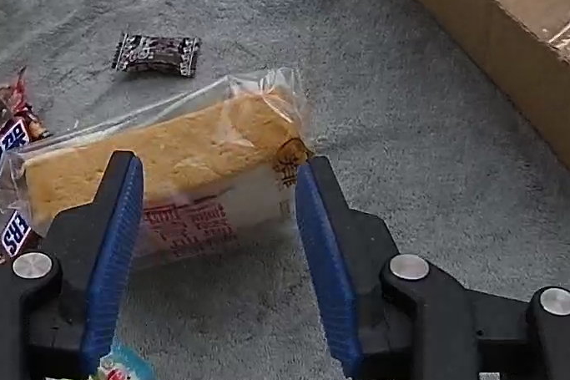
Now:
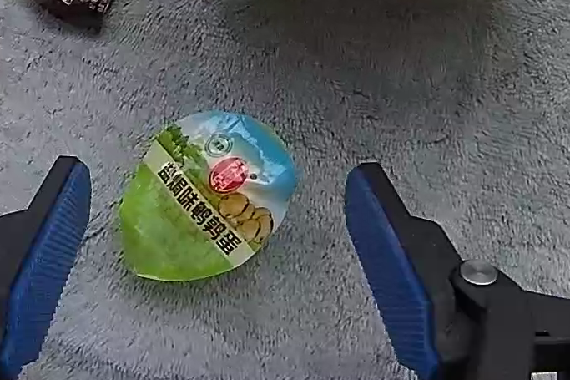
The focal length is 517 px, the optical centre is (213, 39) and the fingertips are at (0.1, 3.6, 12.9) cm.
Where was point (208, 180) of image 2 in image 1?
out of view
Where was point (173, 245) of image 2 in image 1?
out of view
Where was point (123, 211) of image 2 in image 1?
out of view
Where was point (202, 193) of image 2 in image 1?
out of view
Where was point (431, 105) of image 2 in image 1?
[241, 317]
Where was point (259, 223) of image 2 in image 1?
out of view
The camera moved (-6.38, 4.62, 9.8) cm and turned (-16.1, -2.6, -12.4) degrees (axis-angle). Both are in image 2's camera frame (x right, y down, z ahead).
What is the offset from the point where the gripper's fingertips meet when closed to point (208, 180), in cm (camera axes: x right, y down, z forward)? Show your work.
In image 1: out of view, so can't triangulate
Depth by eye: about 12.7 cm
Right of the camera = (x - centre x) * depth / focal length = (208 - 213) * 12.7 / 517 = -0.1 cm
Down from the camera = (y - centre y) * depth / focal length = (180 - 39) * 12.7 / 517 = 3.5 cm
Offset = (right, down, depth) - fingertips = (-0.1, 3.5, 12.7) - (0.1, 3.6, 12.9) = (-0.2, -0.1, -0.2) cm
If I closed now, would that point be between the fingertips? yes
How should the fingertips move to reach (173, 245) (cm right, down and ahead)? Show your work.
In image 1: out of view, so can't triangulate
Depth by eye: about 12.5 cm
Right of the camera: about -1.0 cm
Down from the camera: about 5.3 cm
Offset = (right, down, depth) - fingertips = (-1.0, 5.3, 12.5) - (0.1, 3.6, 12.9) = (-1.1, 1.7, -0.4) cm
If I closed now, would that point be between the fingertips? maybe
